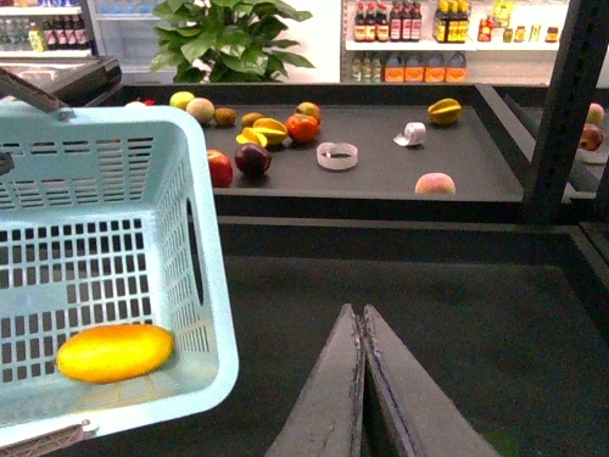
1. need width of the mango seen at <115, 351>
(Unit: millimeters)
Probably around 62 millimeters.
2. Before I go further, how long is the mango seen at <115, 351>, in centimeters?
I'd say 12.5 centimeters.
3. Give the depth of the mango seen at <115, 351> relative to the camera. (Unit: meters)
About 0.523 meters.
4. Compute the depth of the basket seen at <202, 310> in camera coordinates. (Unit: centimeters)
Somewhere near 46.0 centimeters.
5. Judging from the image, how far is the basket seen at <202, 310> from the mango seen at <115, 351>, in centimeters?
The distance is about 13.8 centimeters.
